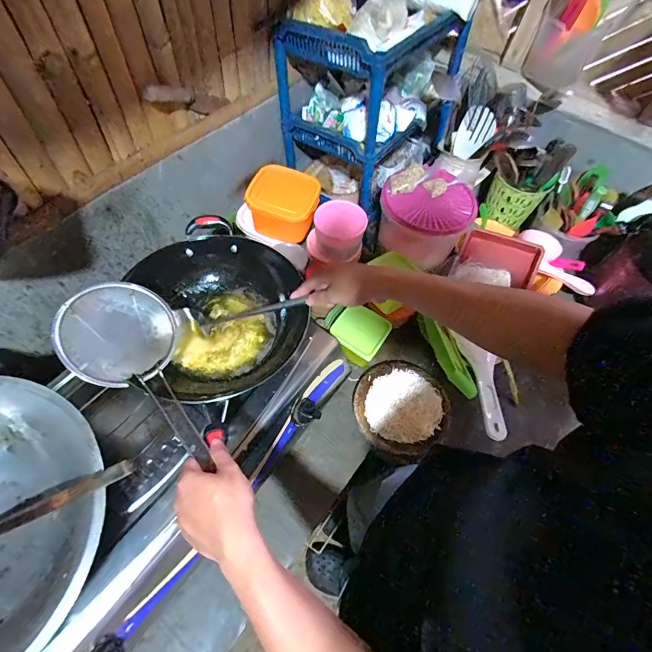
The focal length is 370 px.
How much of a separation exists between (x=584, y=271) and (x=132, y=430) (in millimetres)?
993

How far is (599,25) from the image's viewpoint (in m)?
0.768

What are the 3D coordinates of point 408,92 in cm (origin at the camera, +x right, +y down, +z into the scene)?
(19.7, -55.8, 88.3)

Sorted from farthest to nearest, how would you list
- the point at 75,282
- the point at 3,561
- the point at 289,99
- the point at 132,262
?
the point at 289,99 → the point at 132,262 → the point at 75,282 → the point at 3,561

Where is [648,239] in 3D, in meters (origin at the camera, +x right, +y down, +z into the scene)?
(0.703, -0.188, 0.808)

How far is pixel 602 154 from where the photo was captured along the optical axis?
33.78 inches

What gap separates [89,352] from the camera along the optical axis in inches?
19.41

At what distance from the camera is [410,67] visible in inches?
33.71

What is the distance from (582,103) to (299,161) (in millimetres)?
685

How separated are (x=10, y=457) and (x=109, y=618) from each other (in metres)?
0.253

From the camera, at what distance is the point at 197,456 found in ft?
1.453

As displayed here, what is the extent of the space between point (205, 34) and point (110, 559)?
83.5 cm

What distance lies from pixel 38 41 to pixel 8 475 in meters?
0.571

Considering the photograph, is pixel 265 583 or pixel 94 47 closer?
pixel 265 583

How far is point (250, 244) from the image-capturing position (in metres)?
0.685

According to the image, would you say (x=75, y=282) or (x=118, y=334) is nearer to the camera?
(x=118, y=334)

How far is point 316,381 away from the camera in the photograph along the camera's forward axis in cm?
69.1

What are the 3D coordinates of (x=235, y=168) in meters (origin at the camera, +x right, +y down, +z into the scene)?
(-0.206, -0.356, 0.839)

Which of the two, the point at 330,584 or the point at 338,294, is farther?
the point at 330,584

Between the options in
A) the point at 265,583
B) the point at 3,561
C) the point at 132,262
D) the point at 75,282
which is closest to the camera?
the point at 265,583

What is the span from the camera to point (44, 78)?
1.629ft

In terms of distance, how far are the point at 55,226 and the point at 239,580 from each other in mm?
597

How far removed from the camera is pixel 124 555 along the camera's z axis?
0.515m
